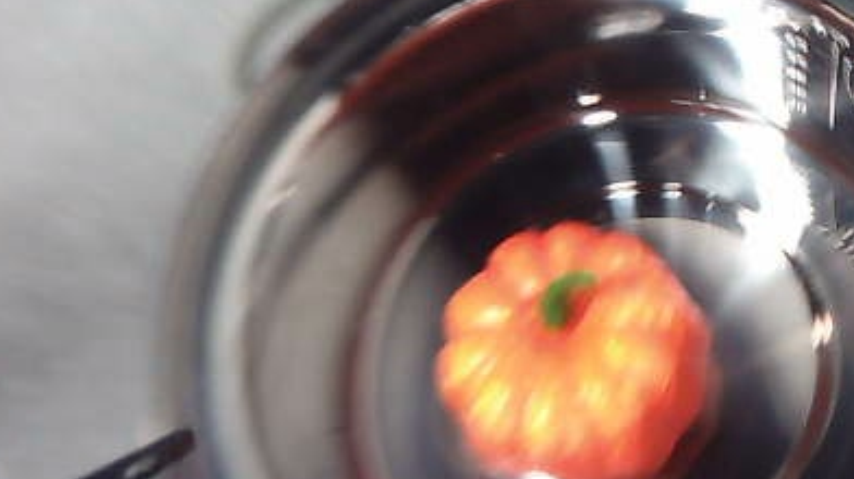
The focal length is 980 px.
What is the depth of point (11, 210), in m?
0.469
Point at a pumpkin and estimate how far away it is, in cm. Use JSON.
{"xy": [571, 366], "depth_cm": 26.8}
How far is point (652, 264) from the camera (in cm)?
27.9
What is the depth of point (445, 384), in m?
0.281
